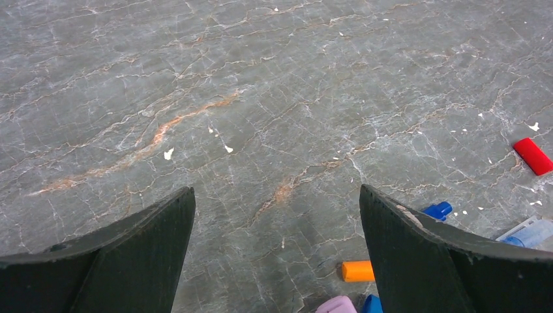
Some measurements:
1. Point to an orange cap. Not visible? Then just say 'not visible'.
(357, 271)
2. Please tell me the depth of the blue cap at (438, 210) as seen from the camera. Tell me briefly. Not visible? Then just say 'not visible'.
Measured from the camera, the blue cap at (438, 210) is 19.4 cm away.
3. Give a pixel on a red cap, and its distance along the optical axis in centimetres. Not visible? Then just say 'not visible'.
(533, 156), 22.2 cm
